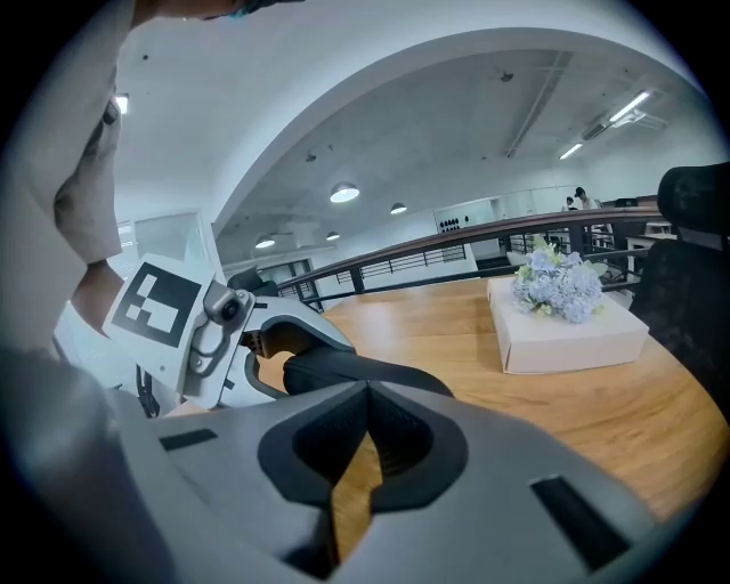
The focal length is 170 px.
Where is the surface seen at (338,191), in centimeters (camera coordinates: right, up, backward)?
(-47.1, 163.8, -245.4)

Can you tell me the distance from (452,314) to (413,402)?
42.5 cm

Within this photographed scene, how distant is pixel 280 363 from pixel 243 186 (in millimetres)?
1971

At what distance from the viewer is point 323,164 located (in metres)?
2.883

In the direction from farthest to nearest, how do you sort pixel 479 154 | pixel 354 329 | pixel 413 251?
pixel 479 154
pixel 413 251
pixel 354 329

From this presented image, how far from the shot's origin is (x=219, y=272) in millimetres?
1886

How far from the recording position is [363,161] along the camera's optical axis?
3.147m

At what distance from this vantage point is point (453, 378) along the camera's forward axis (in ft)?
0.775

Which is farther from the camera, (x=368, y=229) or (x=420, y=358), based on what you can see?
(x=368, y=229)

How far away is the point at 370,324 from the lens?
1.770 feet

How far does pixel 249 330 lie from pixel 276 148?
1726 mm

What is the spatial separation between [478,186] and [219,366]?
6076 millimetres

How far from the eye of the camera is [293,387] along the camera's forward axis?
13.8cm

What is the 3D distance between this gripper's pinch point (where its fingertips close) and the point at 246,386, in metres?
0.088

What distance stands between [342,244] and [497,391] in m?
6.590

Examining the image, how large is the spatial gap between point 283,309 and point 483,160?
5642 millimetres

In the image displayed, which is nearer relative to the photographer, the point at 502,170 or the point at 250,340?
the point at 250,340

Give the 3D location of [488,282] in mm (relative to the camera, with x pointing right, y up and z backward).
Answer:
(342, 36, -431)

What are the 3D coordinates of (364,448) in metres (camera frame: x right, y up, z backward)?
(-0.004, -0.184, -0.166)

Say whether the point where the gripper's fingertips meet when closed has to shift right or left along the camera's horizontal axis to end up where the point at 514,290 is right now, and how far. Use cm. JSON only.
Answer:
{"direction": "right", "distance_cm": 26.5}

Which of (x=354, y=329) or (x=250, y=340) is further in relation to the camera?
(x=354, y=329)

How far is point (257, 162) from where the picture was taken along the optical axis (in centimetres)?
116.5

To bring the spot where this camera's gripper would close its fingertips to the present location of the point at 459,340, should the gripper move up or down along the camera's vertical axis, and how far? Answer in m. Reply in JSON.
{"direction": "down", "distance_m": 0.040}

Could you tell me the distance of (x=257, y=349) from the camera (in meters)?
0.170

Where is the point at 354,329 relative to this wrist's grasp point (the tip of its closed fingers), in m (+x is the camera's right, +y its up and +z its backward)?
(-0.037, -0.054, -0.429)

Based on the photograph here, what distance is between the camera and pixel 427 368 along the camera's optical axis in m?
0.276

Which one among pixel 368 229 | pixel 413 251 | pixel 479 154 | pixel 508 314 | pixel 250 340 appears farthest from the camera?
pixel 368 229
